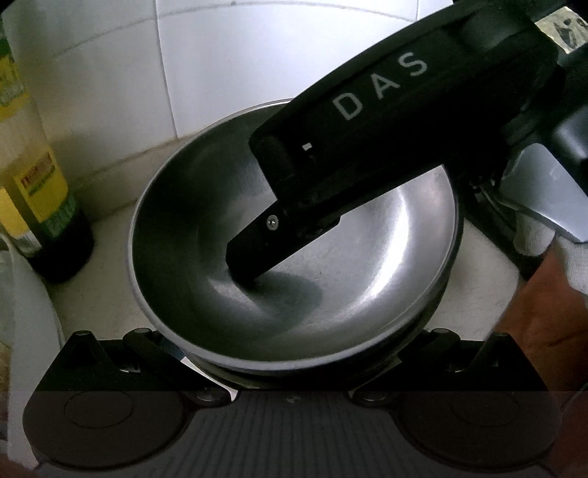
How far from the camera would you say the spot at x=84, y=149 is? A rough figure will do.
9 in
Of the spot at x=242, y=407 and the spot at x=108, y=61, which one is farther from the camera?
the spot at x=108, y=61
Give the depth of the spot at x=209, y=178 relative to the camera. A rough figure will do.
5 in
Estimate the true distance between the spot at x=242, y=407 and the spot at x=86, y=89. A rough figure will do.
12 in
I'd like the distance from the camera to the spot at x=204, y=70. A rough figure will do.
10 in
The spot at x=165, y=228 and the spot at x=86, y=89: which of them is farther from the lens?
the spot at x=86, y=89
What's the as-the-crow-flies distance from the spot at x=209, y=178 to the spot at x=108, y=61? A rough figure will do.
8 in
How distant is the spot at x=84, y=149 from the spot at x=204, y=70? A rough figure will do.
6 in
